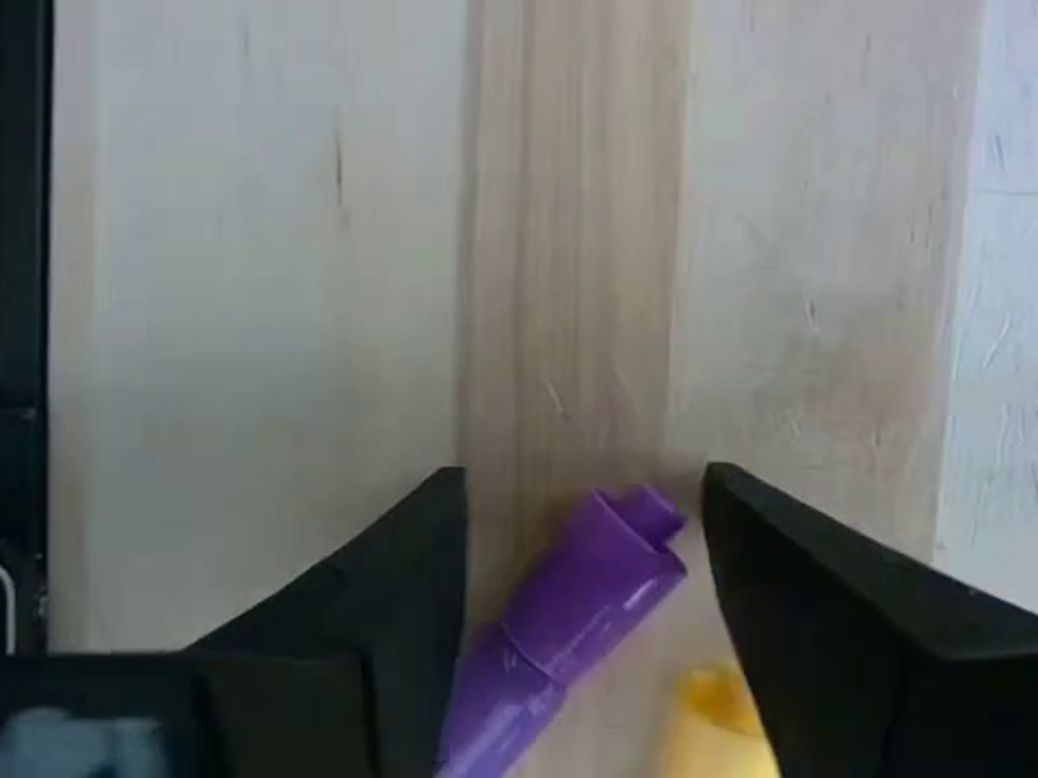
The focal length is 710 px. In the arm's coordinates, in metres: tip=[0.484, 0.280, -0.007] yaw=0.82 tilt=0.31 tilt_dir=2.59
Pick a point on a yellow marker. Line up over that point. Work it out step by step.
Yellow marker: at (723, 709)
Spot straight below the gripper: (602, 509)
Error right in the picture ≈ 0.018 m
Error up in the picture ≈ -0.028 m
Picture right, in the arm's axes = (cos(yaw), sin(yaw)) = (cos(0.82), sin(0.82)) = (0.682, 0.731)
Picture up, in the arm's axes = (-sin(yaw), cos(yaw)) = (-0.731, 0.682)
Move = error right × picture right + error up × picture up = 0.018 × (0.682, 0.731) + (-0.028) × (-0.731, 0.682) = (0.033, -0.006) m
Goal = tip + move = (0.484, 0.280) + (0.033, -0.006) = (0.517, 0.274) m
Length of the move = √(0.033² + (-0.006)²) = 0.034 m
Lined up to begin with (within 0.02 m)? 0.034 ≥ 0.02, so no
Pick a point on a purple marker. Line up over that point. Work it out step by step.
Purple marker: at (554, 627)
Spot straight below the gripper: (602, 509)
Error right in the picture ≈ -0.008 m
Error up in the picture ≈ -0.014 m
Picture right, in the arm's axes = (cos(yaw), sin(yaw)) = (cos(0.82), sin(0.82)) = (0.682, 0.731)
Picture up, in the arm's axes = (-sin(yaw), cos(yaw)) = (-0.731, 0.682)
Move = error right × picture right + error up × picture up = -0.008 × (0.682, 0.731) + (-0.014) × (-0.731, 0.682) = (0.005, -0.015) m
Goal = tip + move = (0.484, 0.280) + (0.005, -0.015) = (0.489, 0.265) m
Length of the move = √(0.005² + (-0.015)²) = 0.016 m
Lined up to begin with (within 0.02 m)? 0.016 < 0.02, so yes
